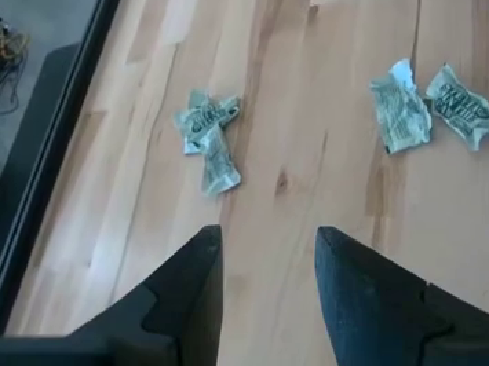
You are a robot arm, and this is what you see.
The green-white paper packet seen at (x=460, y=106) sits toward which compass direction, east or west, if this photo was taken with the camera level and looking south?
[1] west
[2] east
1
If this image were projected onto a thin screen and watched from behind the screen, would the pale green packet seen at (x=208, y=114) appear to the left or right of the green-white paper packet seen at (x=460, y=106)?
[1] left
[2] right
2
